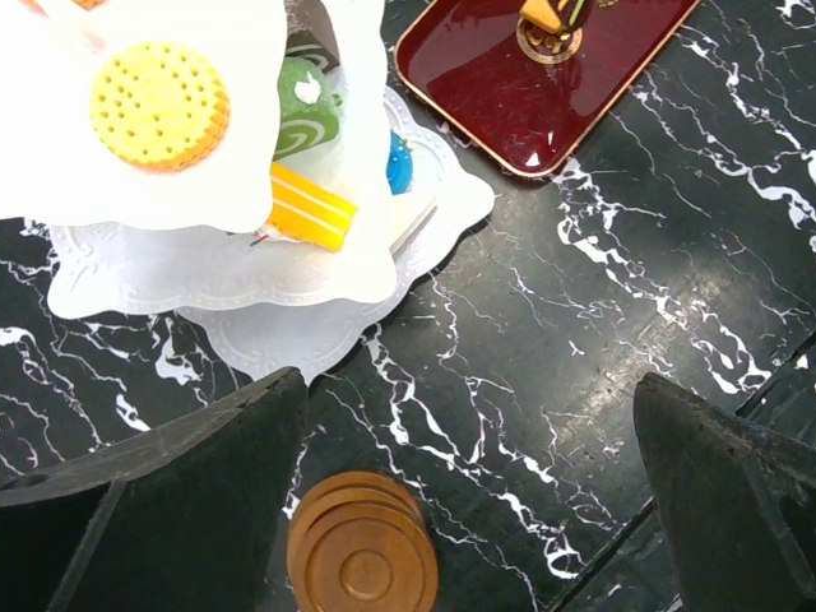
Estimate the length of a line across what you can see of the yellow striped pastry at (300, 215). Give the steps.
Real size ≈ 3.3 cm
Endpoints: (289, 236), (317, 186)
Size in pixels = √((317 − 289)² + (236 − 186)²) = 57 px
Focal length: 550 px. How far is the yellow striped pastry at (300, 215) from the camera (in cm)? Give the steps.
Depth = focal length × real size ÷ size in pixels = 550 × 3.3 ÷ 57 = 31.8 cm
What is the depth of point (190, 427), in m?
0.099
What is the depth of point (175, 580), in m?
0.085
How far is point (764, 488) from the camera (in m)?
0.081
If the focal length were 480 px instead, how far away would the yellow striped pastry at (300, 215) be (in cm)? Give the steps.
Depth = focal length × real size ÷ size in pixels = 480 × 3.3 ÷ 57 = 27.8 cm
